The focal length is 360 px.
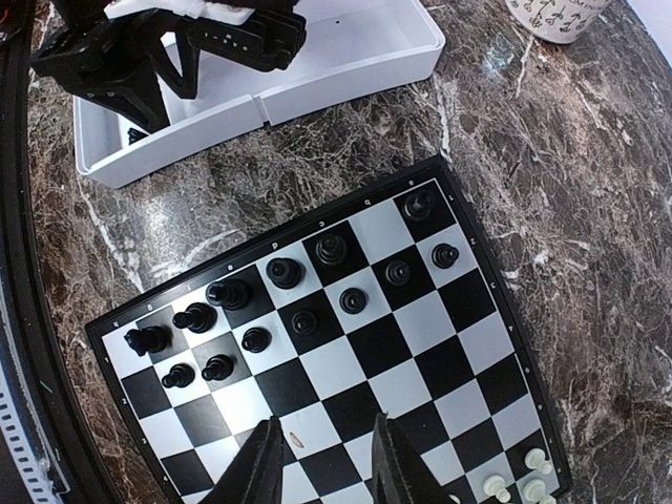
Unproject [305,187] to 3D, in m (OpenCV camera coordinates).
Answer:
(-0.014, -0.045, 0.242)

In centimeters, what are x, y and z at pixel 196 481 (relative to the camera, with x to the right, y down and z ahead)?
(-9.0, 15.8, 20.4)

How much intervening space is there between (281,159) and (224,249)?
74 millimetres

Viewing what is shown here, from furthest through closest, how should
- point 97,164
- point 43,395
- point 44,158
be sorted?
point 44,158
point 43,395
point 97,164

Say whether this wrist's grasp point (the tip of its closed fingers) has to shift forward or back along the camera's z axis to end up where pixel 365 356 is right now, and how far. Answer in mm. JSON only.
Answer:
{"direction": "forward", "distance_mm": 119}

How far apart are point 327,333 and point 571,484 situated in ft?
0.77

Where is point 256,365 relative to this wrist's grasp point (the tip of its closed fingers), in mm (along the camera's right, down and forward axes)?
(-43, 18, 119)

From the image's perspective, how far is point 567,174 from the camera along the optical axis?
24.0cm

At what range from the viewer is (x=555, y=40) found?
0.798ft

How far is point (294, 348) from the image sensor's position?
0.700 feet

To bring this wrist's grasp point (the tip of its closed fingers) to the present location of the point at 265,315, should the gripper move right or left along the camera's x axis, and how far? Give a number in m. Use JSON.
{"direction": "left", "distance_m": 0.038}

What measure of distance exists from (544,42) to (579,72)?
0.04 m

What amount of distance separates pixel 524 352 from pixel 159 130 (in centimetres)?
28.6

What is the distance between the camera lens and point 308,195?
0.24 m

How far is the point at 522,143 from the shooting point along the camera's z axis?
24.3cm

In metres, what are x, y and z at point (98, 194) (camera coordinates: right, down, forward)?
(-0.182, -0.046, 0.246)

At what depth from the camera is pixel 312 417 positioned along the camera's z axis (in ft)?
0.68

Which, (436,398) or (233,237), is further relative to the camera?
(233,237)

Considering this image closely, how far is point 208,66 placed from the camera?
25.2 centimetres

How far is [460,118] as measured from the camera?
246mm

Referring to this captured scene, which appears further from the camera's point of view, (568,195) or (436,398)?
(568,195)

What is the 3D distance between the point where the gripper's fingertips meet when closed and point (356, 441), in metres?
0.13

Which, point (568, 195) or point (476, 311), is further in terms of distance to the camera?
point (568, 195)

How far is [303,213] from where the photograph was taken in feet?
0.74

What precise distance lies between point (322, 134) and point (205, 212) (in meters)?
0.10

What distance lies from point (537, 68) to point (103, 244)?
1.277ft

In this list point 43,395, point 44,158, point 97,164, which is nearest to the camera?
point 97,164
